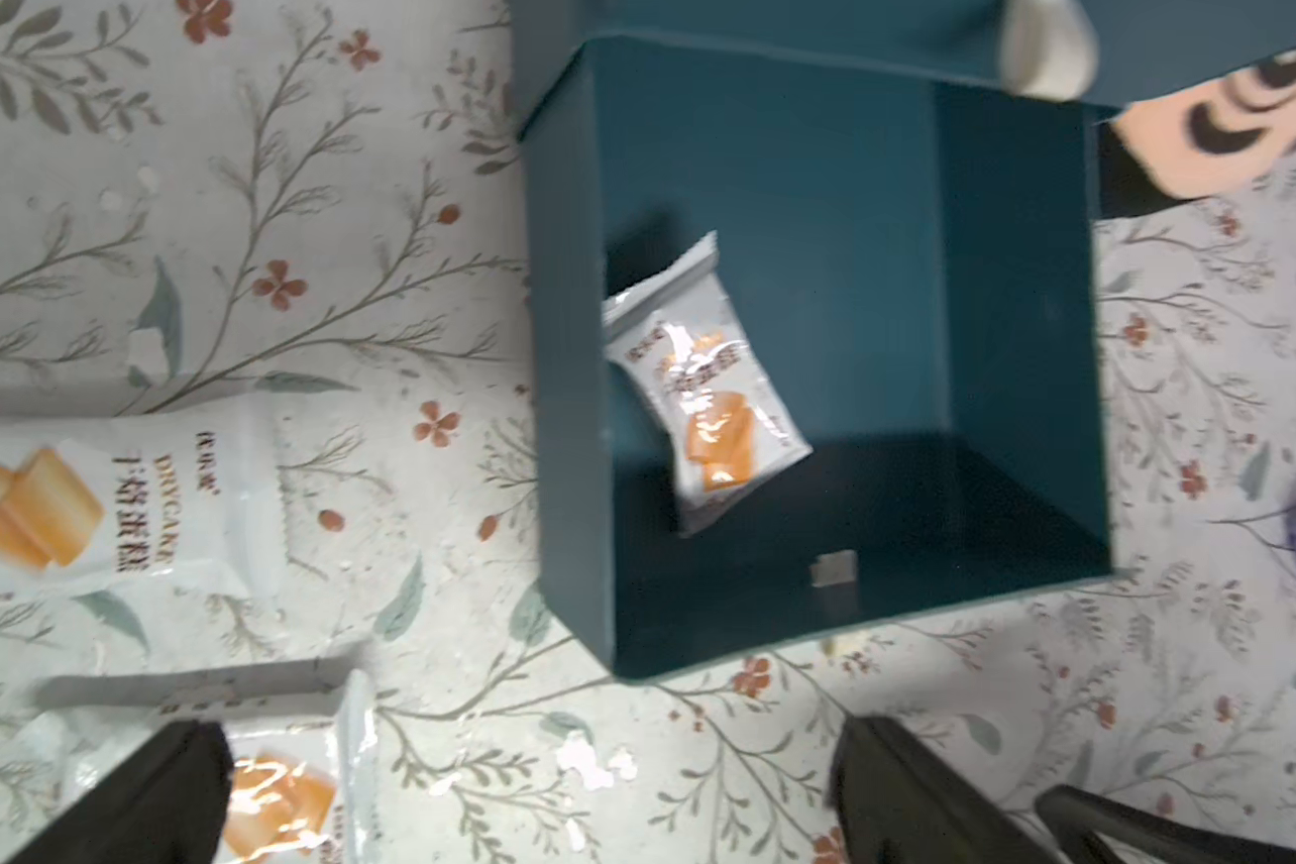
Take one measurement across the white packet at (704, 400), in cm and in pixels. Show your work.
True size ≈ 7.6 cm
Endpoints: (650, 277), (746, 494)
Size in pixels = √((746 - 650)² + (494 - 277)²) = 237 px
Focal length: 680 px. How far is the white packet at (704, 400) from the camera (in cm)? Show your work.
Distance from the camera = focal length × true size / size in pixels = 680 × 7.6 / 237 = 21.8 cm
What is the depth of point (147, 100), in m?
0.198
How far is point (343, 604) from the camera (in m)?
0.207
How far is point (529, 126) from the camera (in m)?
0.216
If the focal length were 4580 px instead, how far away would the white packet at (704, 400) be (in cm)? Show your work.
Distance from the camera = focal length × true size / size in pixels = 4580 × 7.6 / 237 = 146.9 cm
